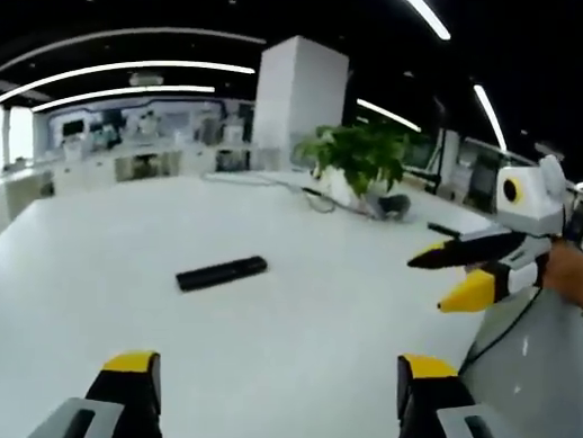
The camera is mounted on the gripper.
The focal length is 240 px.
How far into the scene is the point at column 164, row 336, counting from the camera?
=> 22.7 cm or so.
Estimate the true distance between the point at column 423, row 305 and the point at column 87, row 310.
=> Best guess: 51.7 cm.
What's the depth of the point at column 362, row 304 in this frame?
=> The depth is 33.1 cm.
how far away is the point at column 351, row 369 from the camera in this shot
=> 22.0 cm.
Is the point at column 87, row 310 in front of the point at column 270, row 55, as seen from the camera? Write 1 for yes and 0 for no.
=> 1
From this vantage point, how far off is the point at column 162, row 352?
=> 20.5 cm.
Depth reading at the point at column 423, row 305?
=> Roughly 33.4 cm from the viewpoint.
